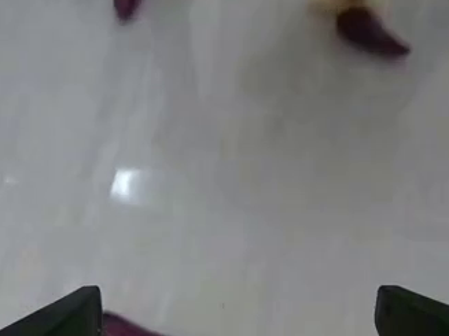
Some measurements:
Left or right of the gripper: the long purple eggplant at x=357, y=24?
1) left
2) right
2
Tell me whether the hand should shift up or down, as the wrist camera sees it, to point at the long purple eggplant at x=357, y=24.
1) down
2) up
2
In gripper-forward terms, how far away is the long purple eggplant at x=357, y=24 from the tips?
1) 428mm
2) 271mm
2
